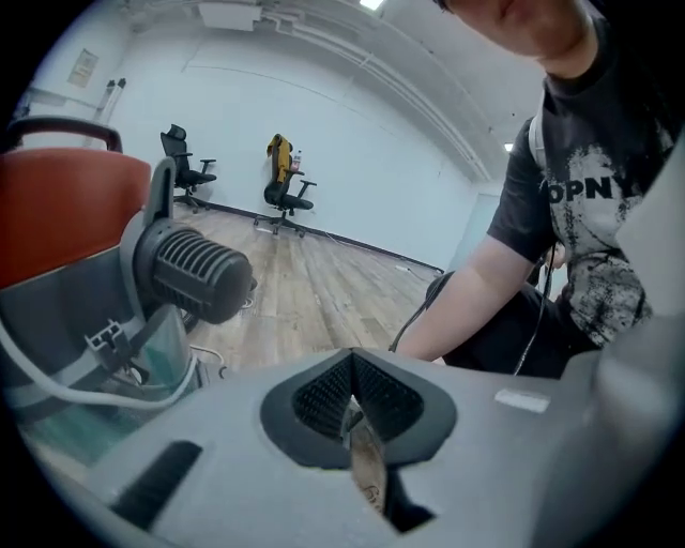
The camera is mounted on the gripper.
### Find the depth of the spot at pixel x=215, y=360.
0.34 m

### Between the spot at pixel x=391, y=124 and the spot at pixel x=322, y=313, what's closest to the camera?
the spot at pixel x=322, y=313

### I want to know how far the spot at pixel x=309, y=142 is from the camera.
2.00 m

### What's farther from the viewpoint: the spot at pixel x=475, y=163 or the spot at pixel x=215, y=164?
the spot at pixel x=475, y=163

### I want to know how far the spot at pixel x=434, y=201 is from the camera.
3.15 m

